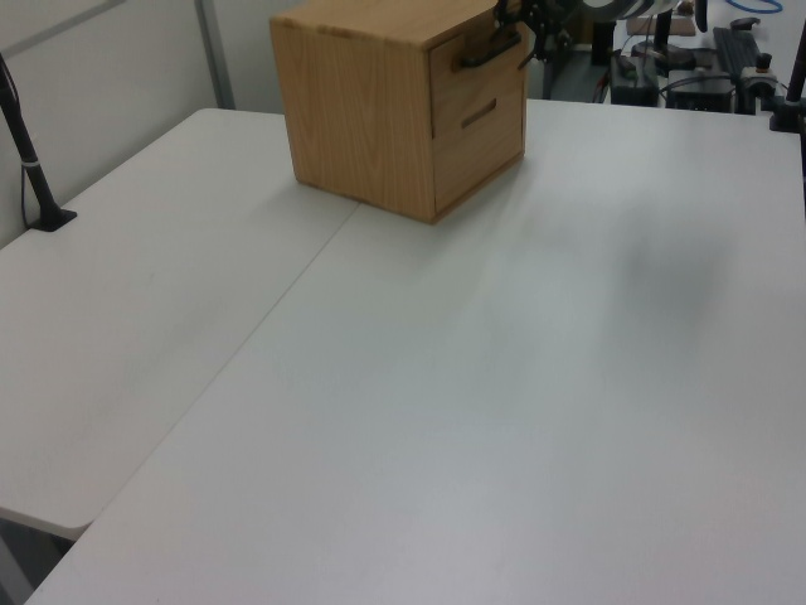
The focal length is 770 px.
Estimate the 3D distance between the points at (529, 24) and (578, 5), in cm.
9.6
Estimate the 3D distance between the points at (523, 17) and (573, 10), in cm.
8.8
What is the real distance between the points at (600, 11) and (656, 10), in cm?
10.5
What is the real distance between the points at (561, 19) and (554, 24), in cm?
2.8
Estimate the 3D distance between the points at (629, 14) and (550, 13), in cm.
18.8
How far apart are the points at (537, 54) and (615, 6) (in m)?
0.28
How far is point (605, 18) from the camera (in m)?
1.06
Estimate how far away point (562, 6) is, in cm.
120.7
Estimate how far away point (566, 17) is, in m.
1.23
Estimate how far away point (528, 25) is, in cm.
128.2
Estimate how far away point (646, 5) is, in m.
1.06
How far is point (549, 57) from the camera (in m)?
1.30
